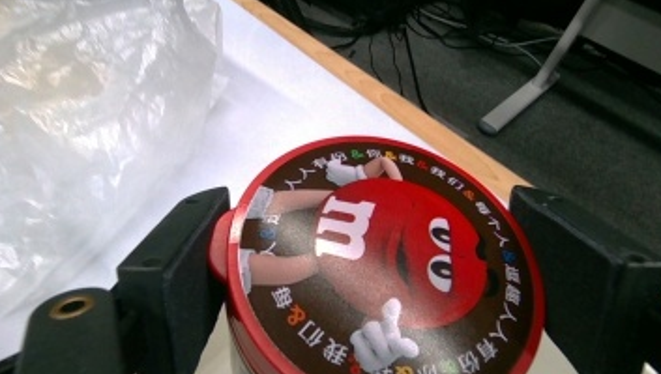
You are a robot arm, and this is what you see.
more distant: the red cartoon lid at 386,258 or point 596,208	point 596,208
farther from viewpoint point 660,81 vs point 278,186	point 660,81
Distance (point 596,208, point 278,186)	144 cm
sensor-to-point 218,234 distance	8 cm
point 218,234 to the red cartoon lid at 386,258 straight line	3 cm
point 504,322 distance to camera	7 cm
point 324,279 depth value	7 cm
